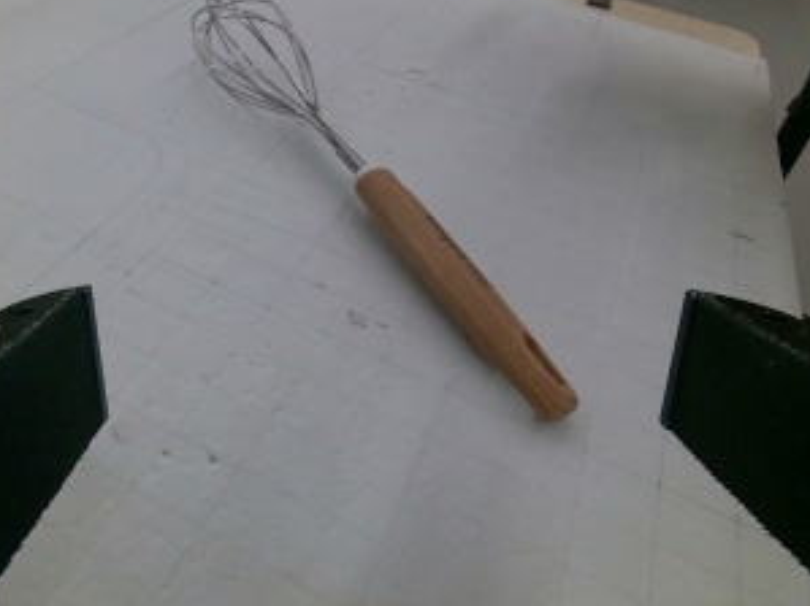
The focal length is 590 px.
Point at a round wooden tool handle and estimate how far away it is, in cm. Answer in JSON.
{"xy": [445, 271], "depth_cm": 21.5}
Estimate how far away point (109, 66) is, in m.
0.328
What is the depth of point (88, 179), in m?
0.259
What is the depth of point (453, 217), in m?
0.269
